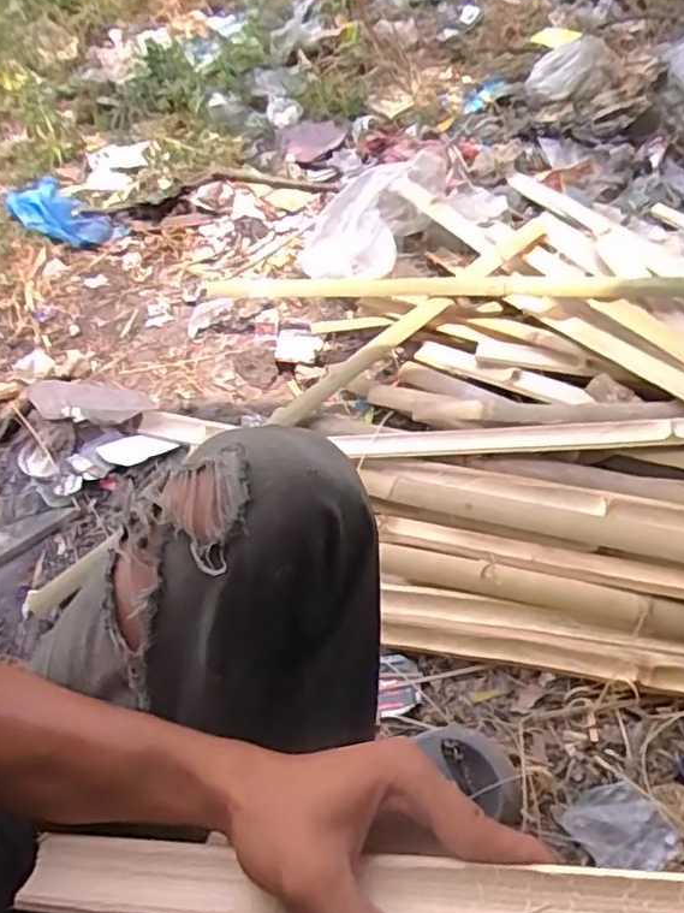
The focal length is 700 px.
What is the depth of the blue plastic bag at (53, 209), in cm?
133.1
